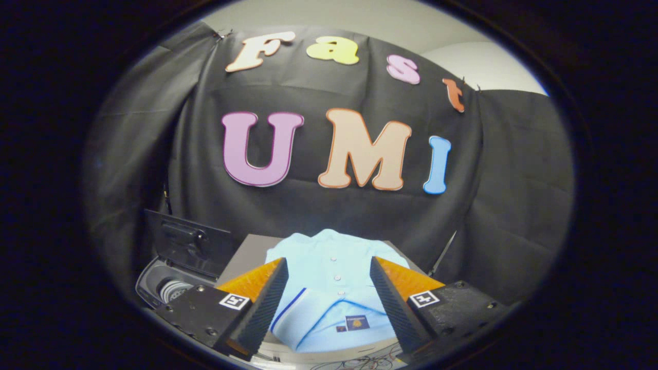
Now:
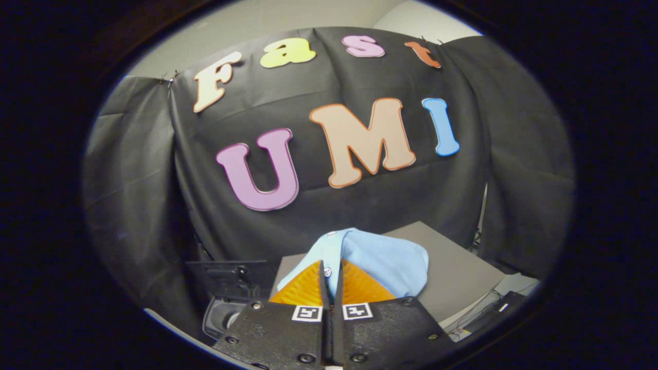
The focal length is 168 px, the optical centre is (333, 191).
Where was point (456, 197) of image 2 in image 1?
[425, 234]
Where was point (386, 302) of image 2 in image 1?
on the gripper
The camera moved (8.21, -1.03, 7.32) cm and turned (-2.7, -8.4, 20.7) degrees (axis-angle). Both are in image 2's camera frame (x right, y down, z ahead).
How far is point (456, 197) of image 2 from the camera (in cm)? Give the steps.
Same point in image 1: (425, 234)
Lens distortion: too large to triangulate
Estimated depth ≈ 57.5 cm
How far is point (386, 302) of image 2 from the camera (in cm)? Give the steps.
Same point in image 1: it moves with the camera, so can't triangulate
Estimated depth ≈ 6.2 cm
